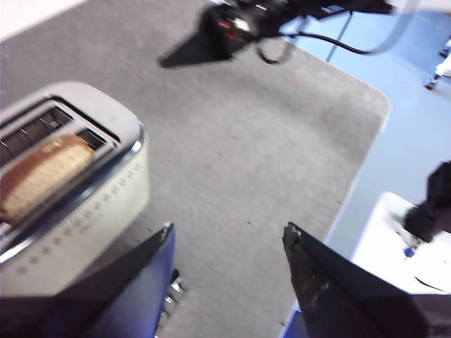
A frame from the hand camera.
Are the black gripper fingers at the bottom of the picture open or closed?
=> Open
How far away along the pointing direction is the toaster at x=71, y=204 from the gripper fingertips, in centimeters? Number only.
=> 18.4
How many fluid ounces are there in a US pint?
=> There are 16 US fluid ounces in a US pint.
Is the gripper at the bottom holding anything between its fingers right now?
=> No, nothing
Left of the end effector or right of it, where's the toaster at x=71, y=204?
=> left
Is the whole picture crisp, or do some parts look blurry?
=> Some parts look blurry, such as the dark gripper-like object near the top.
